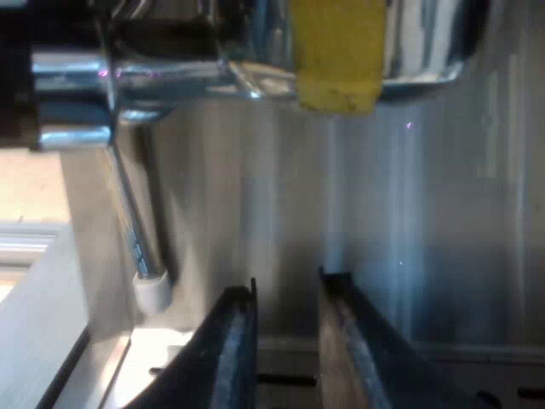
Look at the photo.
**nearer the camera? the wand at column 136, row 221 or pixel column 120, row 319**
wand at column 136, row 221

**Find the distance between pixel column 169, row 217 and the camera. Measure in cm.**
19.8

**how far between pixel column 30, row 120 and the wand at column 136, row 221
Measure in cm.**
9.2

